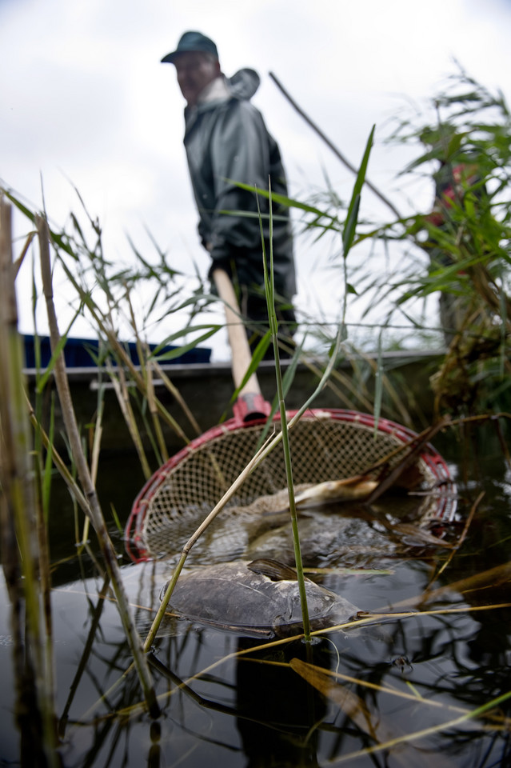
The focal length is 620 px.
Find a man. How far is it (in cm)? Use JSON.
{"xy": [226, 164], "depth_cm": 238.0}
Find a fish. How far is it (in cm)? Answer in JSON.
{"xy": [251, 600], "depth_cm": 82.2}
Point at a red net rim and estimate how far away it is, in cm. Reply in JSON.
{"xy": [235, 425], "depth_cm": 138.6}
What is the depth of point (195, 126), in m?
2.59
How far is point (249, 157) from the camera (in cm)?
233.4
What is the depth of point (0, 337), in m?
0.55
